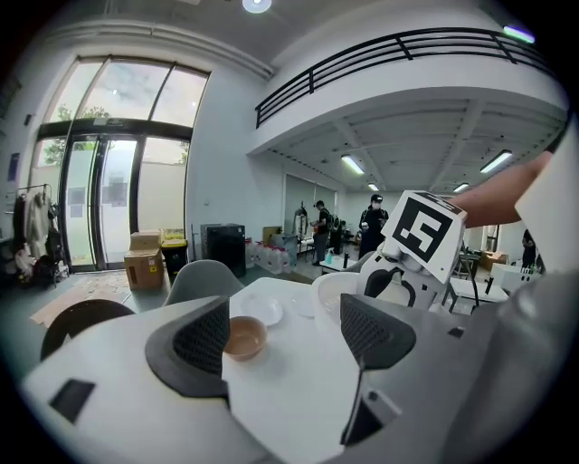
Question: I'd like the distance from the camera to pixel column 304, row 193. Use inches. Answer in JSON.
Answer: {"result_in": 184.9}

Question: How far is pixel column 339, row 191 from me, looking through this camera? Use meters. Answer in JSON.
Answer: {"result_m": 5.814}

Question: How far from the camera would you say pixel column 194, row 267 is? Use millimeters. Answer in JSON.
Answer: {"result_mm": 626}

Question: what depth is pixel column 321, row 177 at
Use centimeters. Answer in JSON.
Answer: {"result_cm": 521.3}

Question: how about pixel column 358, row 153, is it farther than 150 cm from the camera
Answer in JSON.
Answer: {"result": true}

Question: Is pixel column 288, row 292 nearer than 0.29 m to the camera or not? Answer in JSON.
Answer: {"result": false}

